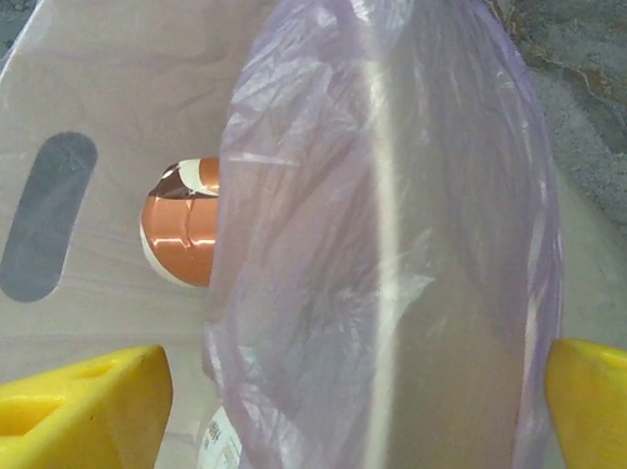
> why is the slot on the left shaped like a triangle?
it's not a triangle, it's a long slot with rounded ends.
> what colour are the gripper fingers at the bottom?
yellow
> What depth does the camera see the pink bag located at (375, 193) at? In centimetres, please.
6.0 cm.
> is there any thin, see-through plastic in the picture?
yes, there is
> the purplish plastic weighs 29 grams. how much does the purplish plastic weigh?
29 grams
